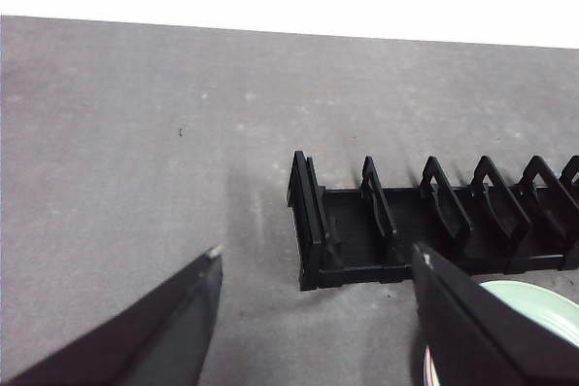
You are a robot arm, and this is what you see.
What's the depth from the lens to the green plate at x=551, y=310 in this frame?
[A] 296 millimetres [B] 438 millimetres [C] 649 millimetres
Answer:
B
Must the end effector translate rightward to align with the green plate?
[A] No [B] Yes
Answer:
B
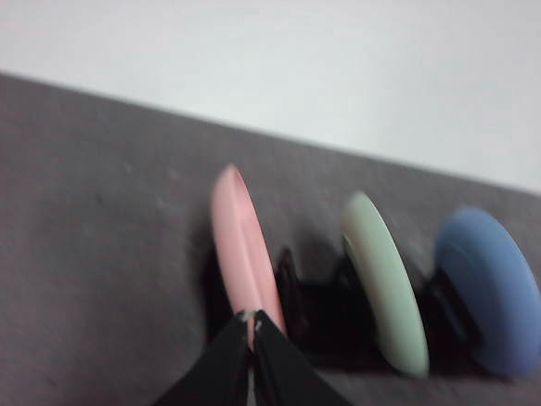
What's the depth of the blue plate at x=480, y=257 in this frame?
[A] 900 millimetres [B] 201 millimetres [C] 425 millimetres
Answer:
C
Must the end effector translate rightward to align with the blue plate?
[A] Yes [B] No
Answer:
A
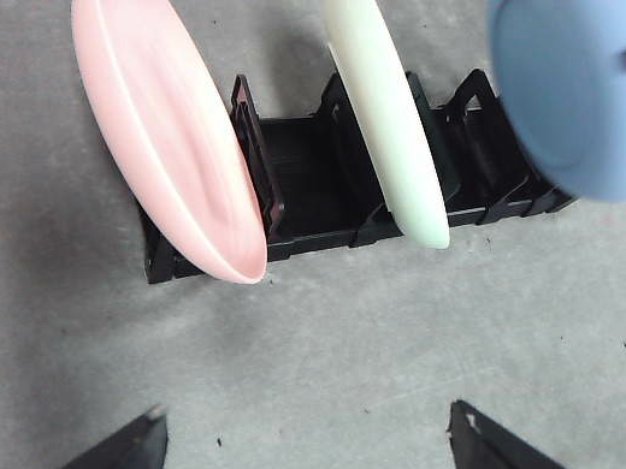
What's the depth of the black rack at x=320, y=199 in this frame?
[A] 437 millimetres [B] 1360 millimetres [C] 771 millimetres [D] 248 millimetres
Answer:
A
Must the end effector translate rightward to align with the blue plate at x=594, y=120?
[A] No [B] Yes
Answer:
B
